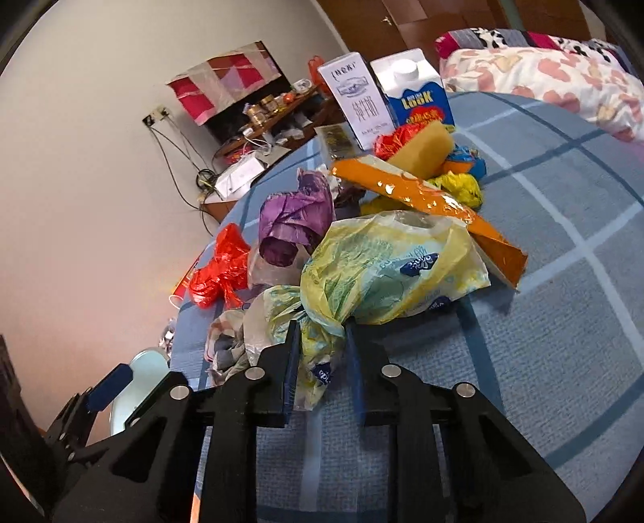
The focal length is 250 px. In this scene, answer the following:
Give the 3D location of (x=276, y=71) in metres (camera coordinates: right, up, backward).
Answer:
(-0.328, 1.501, -1.487)

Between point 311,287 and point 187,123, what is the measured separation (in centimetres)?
162.3

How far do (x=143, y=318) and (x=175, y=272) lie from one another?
0.331 metres

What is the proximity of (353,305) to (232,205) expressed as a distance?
125.2cm

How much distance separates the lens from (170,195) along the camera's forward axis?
120.0 cm

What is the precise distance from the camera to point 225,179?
3.421 feet

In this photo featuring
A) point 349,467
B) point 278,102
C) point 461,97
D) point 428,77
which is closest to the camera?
point 349,467

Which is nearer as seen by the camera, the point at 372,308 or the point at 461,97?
the point at 372,308

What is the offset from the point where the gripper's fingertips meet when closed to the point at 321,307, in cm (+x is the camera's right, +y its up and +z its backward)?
(0.0, 1.7, 1.9)

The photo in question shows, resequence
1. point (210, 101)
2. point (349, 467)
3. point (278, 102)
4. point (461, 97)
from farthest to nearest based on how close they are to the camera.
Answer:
point (278, 102), point (210, 101), point (461, 97), point (349, 467)

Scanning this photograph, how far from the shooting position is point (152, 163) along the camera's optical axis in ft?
3.556

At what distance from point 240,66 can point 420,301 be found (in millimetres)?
1858

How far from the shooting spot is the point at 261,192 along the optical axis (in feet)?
1.203

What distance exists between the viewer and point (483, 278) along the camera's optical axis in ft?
0.339

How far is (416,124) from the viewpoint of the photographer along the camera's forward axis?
236 millimetres

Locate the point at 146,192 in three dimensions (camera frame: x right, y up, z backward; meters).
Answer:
(-0.943, 0.392, -1.080)

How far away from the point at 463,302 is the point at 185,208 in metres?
1.483

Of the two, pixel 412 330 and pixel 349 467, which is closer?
pixel 349 467

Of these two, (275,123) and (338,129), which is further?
(275,123)

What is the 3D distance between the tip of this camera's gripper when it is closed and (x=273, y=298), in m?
0.031

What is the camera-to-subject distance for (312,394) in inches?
4.89

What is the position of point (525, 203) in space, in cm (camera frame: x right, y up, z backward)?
(16.2, 4.8, -14.1)

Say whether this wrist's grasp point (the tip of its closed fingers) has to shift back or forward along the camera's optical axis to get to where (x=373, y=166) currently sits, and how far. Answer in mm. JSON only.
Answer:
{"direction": "forward", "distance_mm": 34}

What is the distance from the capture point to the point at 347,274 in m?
0.114

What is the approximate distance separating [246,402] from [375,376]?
43mm

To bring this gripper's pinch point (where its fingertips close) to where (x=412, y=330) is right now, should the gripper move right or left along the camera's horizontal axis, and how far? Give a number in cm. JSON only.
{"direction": "right", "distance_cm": 5.5}

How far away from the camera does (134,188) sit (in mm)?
1023
